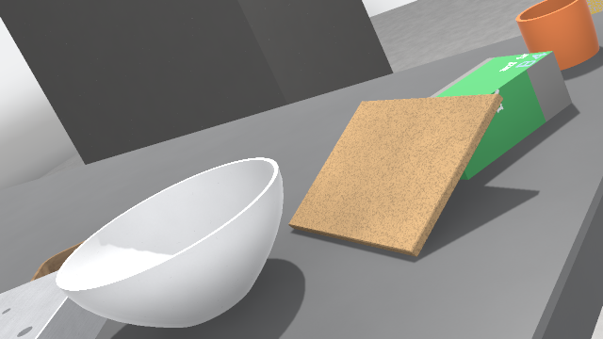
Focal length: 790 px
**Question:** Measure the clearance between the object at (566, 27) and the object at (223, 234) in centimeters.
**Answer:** Around 18.6 cm

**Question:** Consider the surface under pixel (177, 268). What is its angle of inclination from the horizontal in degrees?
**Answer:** Around 78°

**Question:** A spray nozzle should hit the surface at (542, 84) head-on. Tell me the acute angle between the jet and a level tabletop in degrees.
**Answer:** Around 0°

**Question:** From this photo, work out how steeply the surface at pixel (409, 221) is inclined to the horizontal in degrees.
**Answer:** Around 26°

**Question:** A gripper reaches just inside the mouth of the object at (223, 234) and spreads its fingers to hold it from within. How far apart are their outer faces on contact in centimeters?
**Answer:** Around 11.3 cm

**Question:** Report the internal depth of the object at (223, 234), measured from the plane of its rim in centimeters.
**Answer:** Around 4.5 cm

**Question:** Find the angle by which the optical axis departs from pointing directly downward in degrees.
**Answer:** Around 74°

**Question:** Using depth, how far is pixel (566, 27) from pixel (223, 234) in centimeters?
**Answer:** Around 25.3 cm

